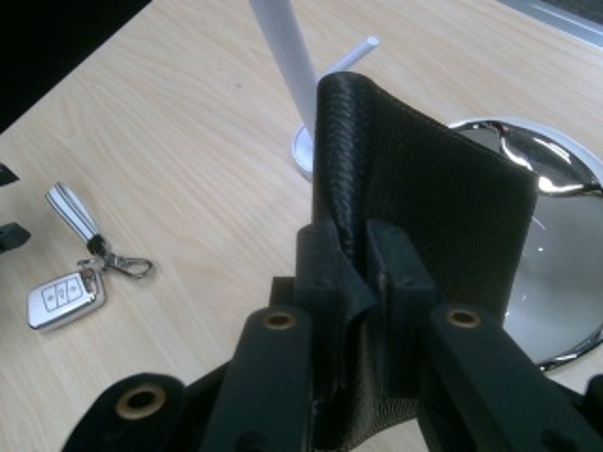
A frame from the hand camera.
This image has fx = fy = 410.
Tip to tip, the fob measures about 6.7 centimetres.
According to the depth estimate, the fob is 34.1 centimetres from the camera.
